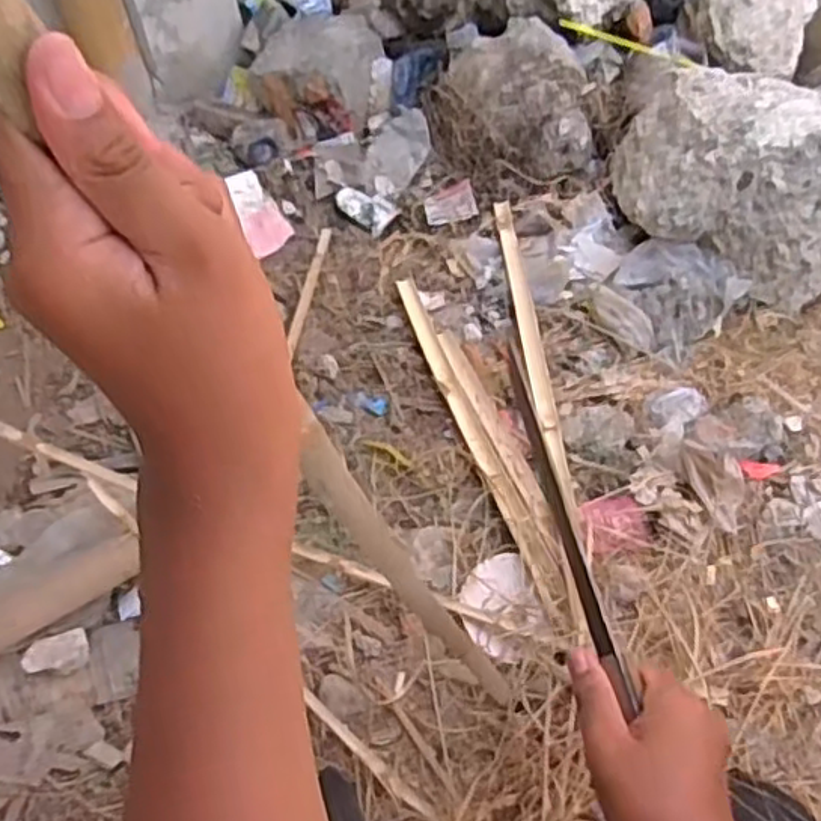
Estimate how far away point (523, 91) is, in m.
1.212
